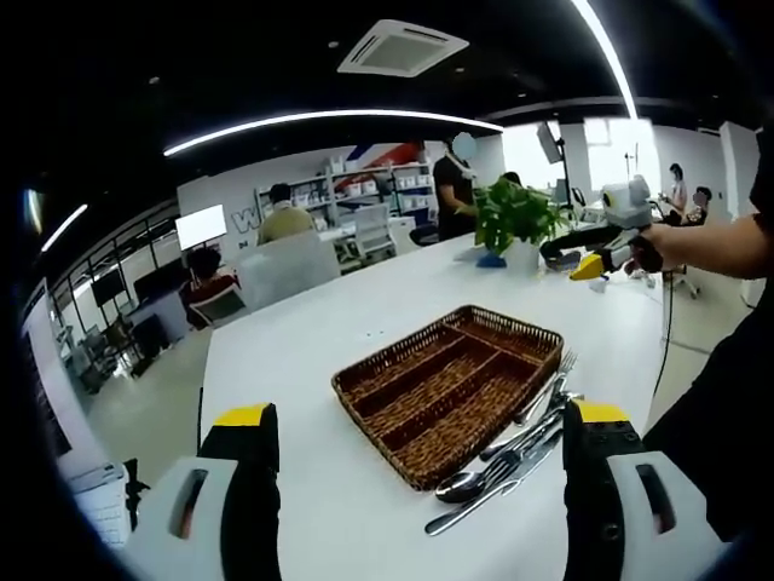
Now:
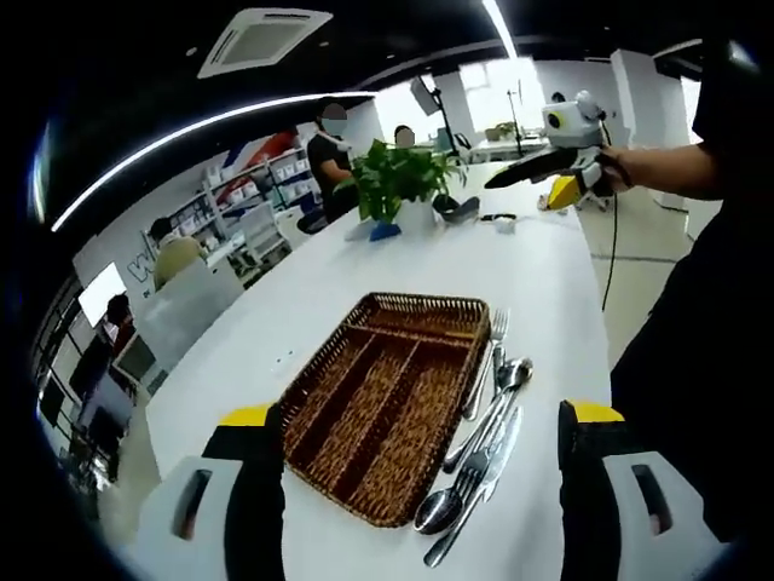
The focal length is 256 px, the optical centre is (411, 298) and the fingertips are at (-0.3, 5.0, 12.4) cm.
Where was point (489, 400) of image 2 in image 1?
[540, 415]
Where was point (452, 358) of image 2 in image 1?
[521, 376]
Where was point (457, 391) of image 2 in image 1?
[516, 398]
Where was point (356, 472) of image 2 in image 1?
[402, 437]
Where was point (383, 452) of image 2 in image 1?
[437, 427]
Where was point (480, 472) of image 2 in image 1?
[509, 468]
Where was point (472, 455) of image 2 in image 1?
[509, 452]
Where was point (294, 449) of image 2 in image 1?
[357, 401]
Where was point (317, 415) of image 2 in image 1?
[389, 382]
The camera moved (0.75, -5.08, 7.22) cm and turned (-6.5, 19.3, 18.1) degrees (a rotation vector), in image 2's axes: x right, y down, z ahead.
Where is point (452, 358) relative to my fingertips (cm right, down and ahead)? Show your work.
Match in image 1: (521, 376)
Lens distortion: small
With the camera's turn undone = (521, 376) rotated by (6.5, -19.3, -18.1) degrees = (441, 319)
Parallax in y = 319 − 358 = -39 px
Pixels from centre = 319 − 298 = 21 px
Depth = (focal length × move down − pixels from centre × move ahead) / parallax = (256 × (-5.08) − 21 × 7.22) / (-39) = (-1300.48 − 151.62) / (-39) = -1452.1 / (-39) = 37.2 cm
Right of the camera ≈ 6.2 cm
Down from the camera ≈ 9.0 cm
From the fingertips = (right, down, depth) − fingertips = (6.2, 9.0, 37.2) − (-0.3, 5.0, 12.4) = (6.5, 4.0, 24.8) cm
Is that point where the fingertips would close? no
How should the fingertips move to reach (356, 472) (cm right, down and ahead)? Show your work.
Match in image 1: (402, 437)
Lens distortion: too large to triangulate
Depth by eye ≈ 25.6 cm
Right of the camera ≈ -6.8 cm
Down from the camera ≈ 21.3 cm
From the fingertips = (right, down, depth) − fingertips = (-6.8, 21.3, 25.6) − (-0.3, 5.0, 12.4) = (-6.5, 16.3, 13.2) cm
Is that point where the fingertips would close? no
